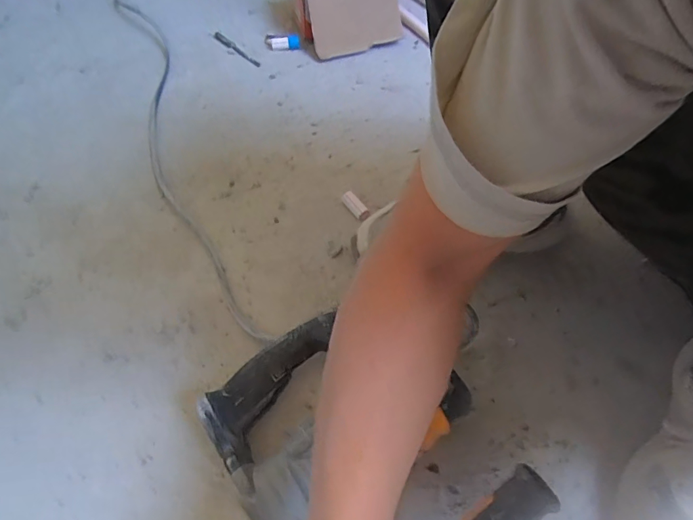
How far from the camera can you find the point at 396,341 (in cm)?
26.9

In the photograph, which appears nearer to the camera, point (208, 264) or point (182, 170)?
point (208, 264)

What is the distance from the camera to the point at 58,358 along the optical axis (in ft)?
1.757

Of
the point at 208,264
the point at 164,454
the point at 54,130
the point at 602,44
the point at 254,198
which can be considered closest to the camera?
the point at 602,44

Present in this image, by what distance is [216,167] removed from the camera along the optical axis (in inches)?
26.61

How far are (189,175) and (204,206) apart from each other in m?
0.057

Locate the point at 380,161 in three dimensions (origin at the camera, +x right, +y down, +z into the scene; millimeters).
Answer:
(53, -155, 693)

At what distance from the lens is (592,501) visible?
0.454m

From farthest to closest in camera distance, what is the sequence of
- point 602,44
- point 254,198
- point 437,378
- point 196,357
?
1. point 254,198
2. point 196,357
3. point 437,378
4. point 602,44

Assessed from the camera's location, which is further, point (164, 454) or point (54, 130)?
point (54, 130)

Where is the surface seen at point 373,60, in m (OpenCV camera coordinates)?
(0.049, -0.371, 0.816)

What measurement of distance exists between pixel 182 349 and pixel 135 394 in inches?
2.75

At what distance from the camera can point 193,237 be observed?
621 millimetres

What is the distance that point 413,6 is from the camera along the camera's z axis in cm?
90.8

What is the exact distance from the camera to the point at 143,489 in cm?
46.0

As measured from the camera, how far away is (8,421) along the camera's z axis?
0.495m

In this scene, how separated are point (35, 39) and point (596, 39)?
1100 millimetres

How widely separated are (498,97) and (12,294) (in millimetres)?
642

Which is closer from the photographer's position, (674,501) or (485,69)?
(485,69)

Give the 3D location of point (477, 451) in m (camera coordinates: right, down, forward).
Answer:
(0.144, 0.210, 0.481)

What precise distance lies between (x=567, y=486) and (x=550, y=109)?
16.96 inches

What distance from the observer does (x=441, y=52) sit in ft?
0.754

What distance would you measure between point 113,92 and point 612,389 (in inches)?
36.17
